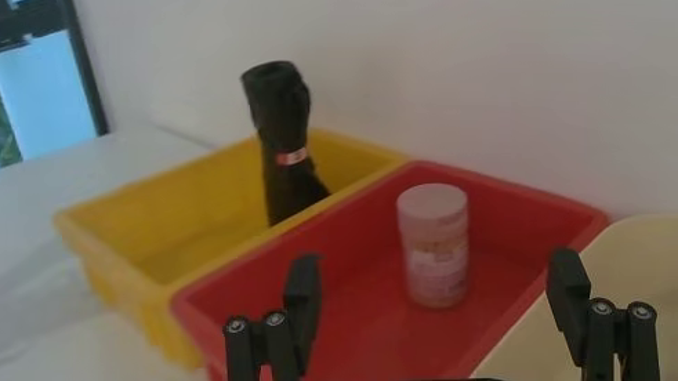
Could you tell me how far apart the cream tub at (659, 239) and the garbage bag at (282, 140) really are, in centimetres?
28.7 cm
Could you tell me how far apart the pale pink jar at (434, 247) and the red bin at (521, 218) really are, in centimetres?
8.3 cm
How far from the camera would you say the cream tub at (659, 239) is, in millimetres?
357 mm
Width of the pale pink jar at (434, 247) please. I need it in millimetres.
46 mm
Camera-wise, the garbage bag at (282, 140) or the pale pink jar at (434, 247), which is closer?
the pale pink jar
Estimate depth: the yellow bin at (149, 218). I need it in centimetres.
47.7 cm
